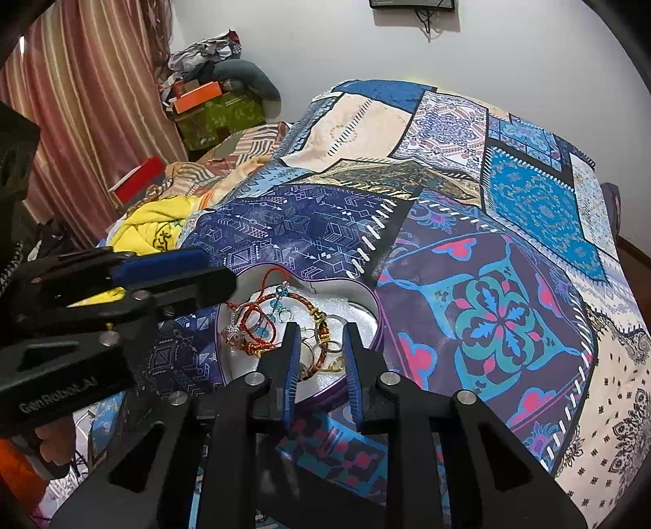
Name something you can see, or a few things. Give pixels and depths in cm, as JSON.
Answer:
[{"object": "bedspread", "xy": [488, 228], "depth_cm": 18.4}, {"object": "heart-shaped box", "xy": [368, 299], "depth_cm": 14.0}]

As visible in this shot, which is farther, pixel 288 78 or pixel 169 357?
pixel 288 78

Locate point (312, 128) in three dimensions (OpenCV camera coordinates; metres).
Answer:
(-0.009, -0.277, 0.440)

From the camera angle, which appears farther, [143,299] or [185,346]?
[185,346]

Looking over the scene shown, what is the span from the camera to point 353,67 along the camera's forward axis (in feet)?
3.340

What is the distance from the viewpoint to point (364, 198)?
0.712ft

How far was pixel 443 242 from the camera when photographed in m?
0.172

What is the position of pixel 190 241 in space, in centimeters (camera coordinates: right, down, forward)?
(-14.0, -3.0, 25.2)

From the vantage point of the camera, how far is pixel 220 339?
0.139 metres

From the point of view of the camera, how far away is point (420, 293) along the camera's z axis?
0.156 m

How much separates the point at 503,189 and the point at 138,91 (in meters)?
1.989

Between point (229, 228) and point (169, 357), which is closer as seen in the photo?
point (169, 357)

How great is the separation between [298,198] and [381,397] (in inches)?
7.85

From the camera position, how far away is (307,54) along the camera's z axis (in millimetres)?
1046

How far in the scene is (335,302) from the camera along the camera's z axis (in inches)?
5.93

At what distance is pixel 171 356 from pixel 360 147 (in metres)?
0.442

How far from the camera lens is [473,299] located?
0.467 feet

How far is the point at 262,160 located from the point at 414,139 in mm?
355
